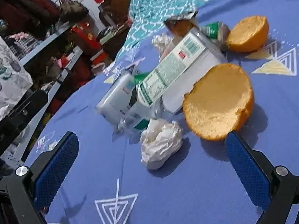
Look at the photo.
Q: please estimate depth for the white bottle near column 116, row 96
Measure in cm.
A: 34.5 cm
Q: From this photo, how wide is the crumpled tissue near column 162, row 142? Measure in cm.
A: 6.8 cm
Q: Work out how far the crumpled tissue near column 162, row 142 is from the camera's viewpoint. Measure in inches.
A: 8.7 in
